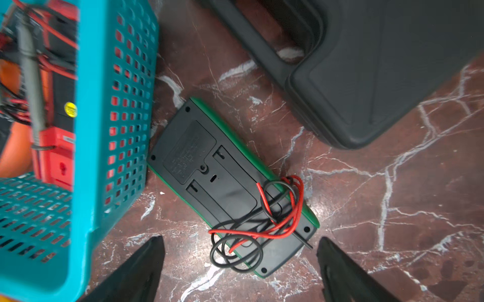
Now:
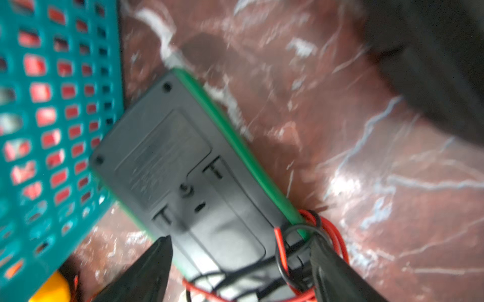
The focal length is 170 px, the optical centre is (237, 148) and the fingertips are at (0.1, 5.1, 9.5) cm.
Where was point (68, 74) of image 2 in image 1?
[125, 107]
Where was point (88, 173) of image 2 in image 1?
[129, 171]
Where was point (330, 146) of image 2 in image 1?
[274, 153]
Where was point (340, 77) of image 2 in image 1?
[275, 116]
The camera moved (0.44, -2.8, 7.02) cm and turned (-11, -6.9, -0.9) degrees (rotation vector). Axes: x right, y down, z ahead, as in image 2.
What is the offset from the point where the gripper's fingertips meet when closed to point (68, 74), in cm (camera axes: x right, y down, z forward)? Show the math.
Match in image 1: (125, 107)
Lens distortion: small
Without the rotation = (125, 107) rotated by (11, 6.9, 0.9) degrees = (147, 73)
Disparity in x = 147 - 68 = 79 px
Pixels from centre = 147 - 237 = -90 px
Depth = (focal length × move right - pixels from centre × move ahead) / disparity = (170 × 0.44 - (-90) × 7.02) / 79 = (74.8 - (-631.8)) / 79 = 706.6 / 79 = 8.9 cm
Right of the camera ≈ -8.9 cm
Down from the camera ≈ -3.7 cm
From the fingertips = (right, down, depth) - fingertips = (-8.9, -3.7, 8.9) - (0.1, 5.1, 9.5) = (-9.0, -8.8, -0.6) cm
Between the fingers? no
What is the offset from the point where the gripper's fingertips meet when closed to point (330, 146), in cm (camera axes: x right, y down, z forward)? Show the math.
Match in image 1: (274, 153)
Lens distortion: small
Without the rotation = (274, 153) rotated by (11, 6.9, 0.9) degrees = (297, 120)
Disparity in x = 297 - 330 = -33 px
Pixels from centre = 297 - 237 = 60 px
Depth = (focal length × move right - pixels from centre × move ahead) / disparity = (170 × 0.44 - 60 × 7.02) / (-33) = (74.8 - 421.2) / (-33) = -346.4 / (-33) = 10.5 cm
Right of the camera = (x - centre x) × depth / focal length = (330 - 237) × 10.5 / 170 = 5.7 cm
Down from the camera = (y - centre y) × depth / focal length = (146 - 148) × 10.5 / 170 = -0.1 cm
From the fingertips = (right, down, depth) - fingertips = (5.7, -0.1, 10.5) - (0.1, 5.1, 9.5) = (5.6, -5.2, 1.0) cm
Between the fingers? no
